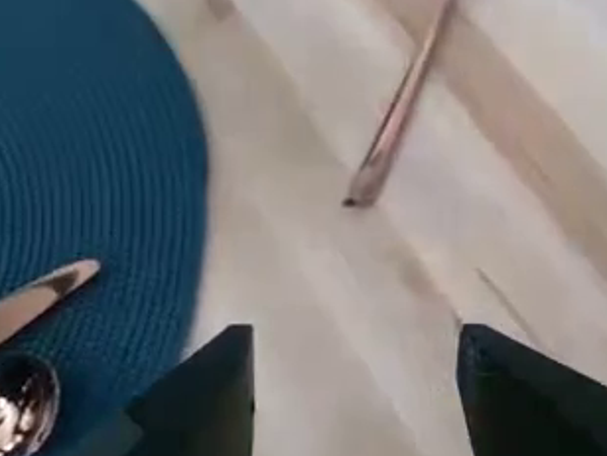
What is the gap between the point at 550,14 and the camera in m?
0.303

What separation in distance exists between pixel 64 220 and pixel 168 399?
251mm

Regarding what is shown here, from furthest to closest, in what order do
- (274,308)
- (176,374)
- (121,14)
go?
(121,14) → (274,308) → (176,374)

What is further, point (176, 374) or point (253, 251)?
point (253, 251)

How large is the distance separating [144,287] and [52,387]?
0.187ft

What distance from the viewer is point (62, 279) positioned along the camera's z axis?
29.0 cm

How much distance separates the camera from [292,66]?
0.313 metres

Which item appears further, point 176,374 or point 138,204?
point 138,204

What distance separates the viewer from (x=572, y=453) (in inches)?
2.74

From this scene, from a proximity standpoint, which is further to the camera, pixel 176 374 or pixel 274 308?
pixel 274 308

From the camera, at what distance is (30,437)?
0.850ft

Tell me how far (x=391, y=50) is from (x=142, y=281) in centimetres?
15.9

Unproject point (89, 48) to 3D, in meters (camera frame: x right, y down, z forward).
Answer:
(-0.111, -0.093, 0.332)

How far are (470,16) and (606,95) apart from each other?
0.239 ft

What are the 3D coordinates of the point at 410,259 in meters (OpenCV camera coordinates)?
(0.046, 0.014, 0.276)

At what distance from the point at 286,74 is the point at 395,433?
0.173 meters

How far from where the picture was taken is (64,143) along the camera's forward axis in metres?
0.317

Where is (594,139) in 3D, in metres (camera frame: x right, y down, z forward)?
(0.128, -0.039, 0.281)

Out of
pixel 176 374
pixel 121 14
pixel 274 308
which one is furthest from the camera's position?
pixel 121 14

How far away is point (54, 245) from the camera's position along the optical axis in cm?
30.0

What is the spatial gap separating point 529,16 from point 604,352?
0.518 feet

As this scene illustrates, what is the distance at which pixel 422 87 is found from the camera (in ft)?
0.984

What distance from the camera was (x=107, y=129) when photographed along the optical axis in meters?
0.316
